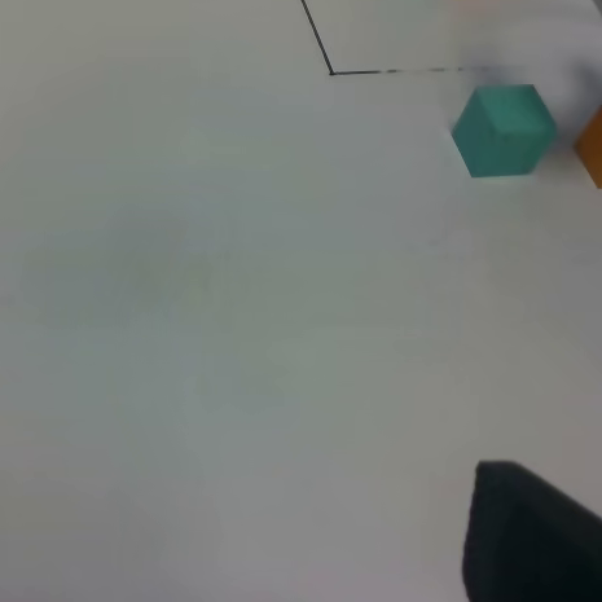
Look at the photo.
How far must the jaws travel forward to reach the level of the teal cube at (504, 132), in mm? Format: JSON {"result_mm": 365}
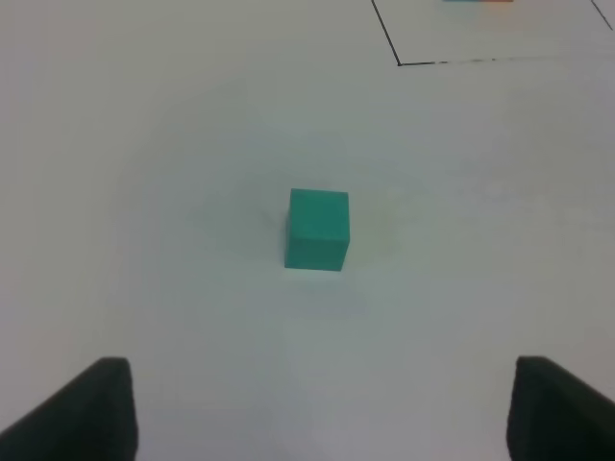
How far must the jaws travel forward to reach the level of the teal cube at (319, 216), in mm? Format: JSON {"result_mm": 250}
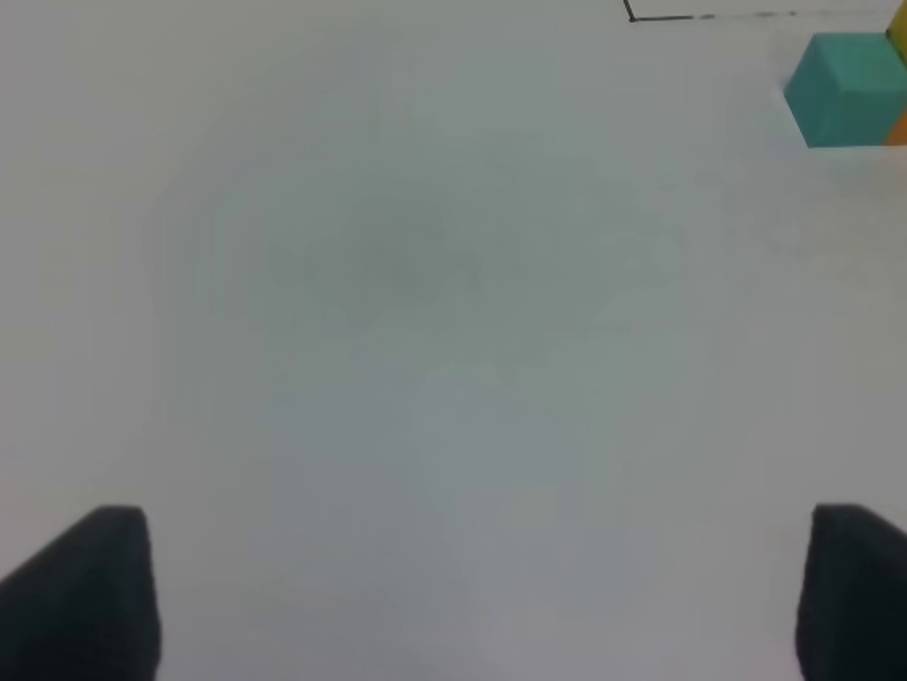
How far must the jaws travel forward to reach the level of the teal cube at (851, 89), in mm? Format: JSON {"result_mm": 366}
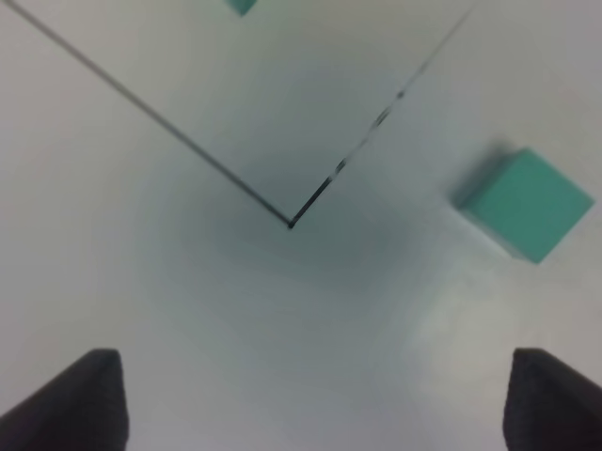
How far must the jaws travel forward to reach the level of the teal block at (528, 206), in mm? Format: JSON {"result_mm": 149}
